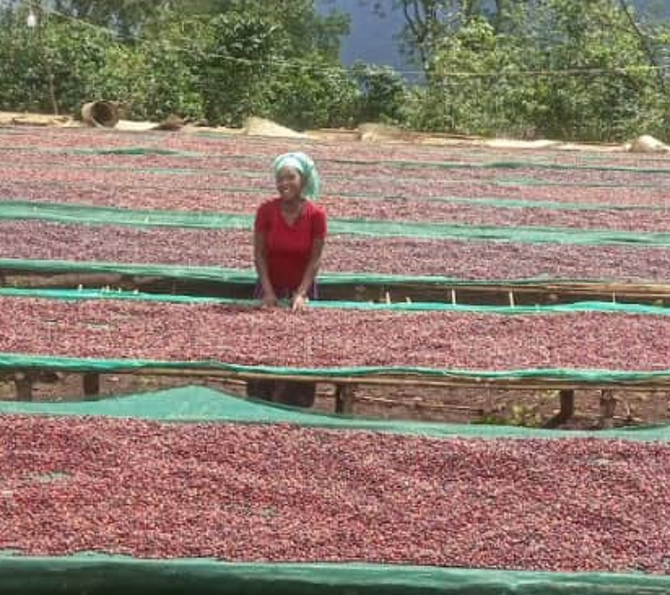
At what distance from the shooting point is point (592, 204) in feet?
36.7

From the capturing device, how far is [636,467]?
4.39 metres

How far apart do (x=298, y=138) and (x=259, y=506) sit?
13.5 meters

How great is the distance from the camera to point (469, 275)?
7810 mm

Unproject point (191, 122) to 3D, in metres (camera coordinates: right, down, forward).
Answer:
(-2.29, -2.77, 19.51)

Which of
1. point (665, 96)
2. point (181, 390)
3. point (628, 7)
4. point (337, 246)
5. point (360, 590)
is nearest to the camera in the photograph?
point (360, 590)

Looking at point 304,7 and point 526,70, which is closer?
point 526,70

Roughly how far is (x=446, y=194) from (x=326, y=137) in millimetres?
6911

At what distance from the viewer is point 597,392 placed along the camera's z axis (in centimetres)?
660

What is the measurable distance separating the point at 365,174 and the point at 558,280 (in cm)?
555

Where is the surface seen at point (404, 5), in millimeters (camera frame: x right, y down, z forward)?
(1695, -7085, 29876)

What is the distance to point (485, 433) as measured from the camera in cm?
469

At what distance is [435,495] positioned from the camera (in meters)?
4.10

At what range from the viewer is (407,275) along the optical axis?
7791 mm

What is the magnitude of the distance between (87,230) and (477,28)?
573 inches

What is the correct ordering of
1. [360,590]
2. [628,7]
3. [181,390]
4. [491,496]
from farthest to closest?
[628,7] > [181,390] > [491,496] > [360,590]

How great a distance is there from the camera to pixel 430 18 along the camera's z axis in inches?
1182

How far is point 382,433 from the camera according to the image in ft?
15.4

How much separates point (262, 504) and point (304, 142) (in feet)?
42.8

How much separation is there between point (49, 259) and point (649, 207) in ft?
18.5

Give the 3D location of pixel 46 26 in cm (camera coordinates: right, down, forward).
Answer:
(-497, -465, 2135)

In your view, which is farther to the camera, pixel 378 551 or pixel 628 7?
pixel 628 7
